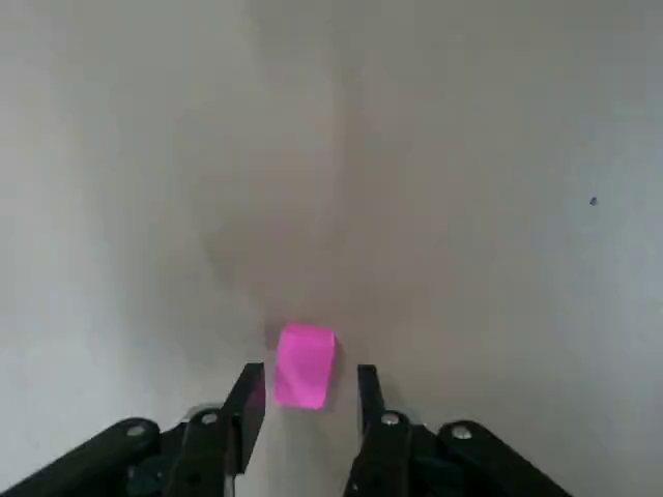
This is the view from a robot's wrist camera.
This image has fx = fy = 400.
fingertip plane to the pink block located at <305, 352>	13 millimeters.
